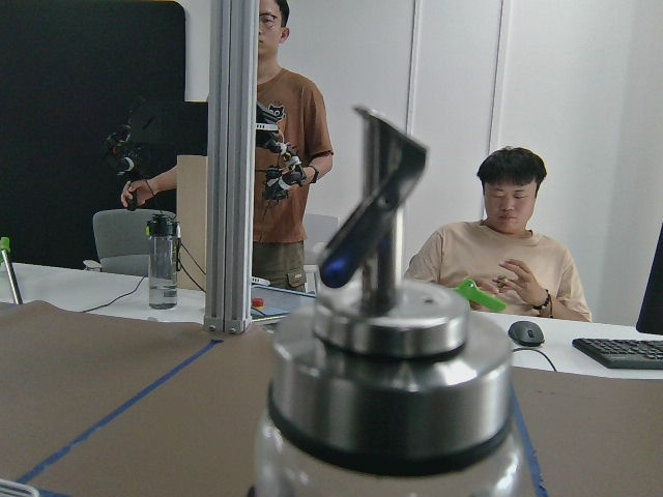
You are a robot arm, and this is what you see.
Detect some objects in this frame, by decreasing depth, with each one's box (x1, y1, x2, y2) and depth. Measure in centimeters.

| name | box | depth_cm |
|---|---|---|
| black monitor | [129, 100, 208, 156] | 137.0 |
| clear water bottle | [146, 214, 180, 310] | 118.9 |
| green plastic object | [455, 279, 507, 312] | 114.5 |
| black computer mouse | [509, 321, 545, 347] | 108.1 |
| black keyboard | [572, 339, 663, 370] | 99.0 |
| glass pump bottle | [256, 110, 536, 497] | 20.7 |

